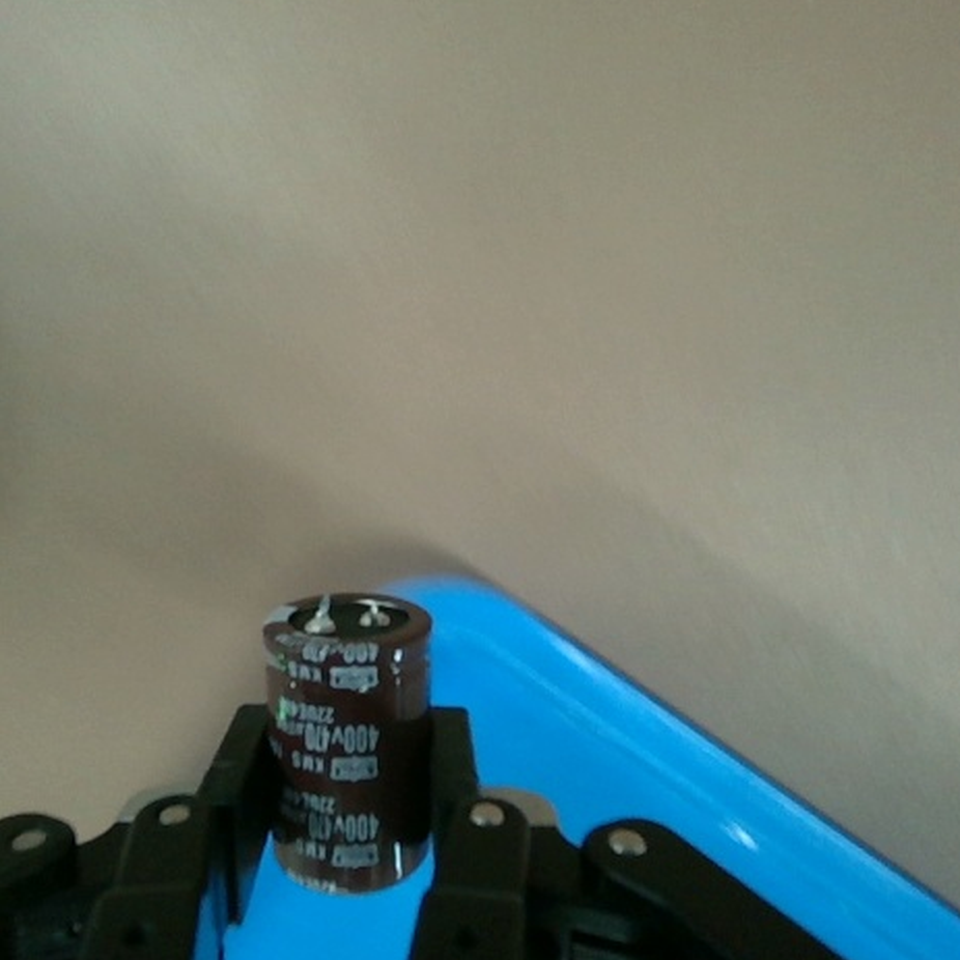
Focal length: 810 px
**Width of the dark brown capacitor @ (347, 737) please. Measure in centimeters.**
about 2.8 cm

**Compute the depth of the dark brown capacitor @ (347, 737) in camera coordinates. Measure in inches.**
about 5.2 in

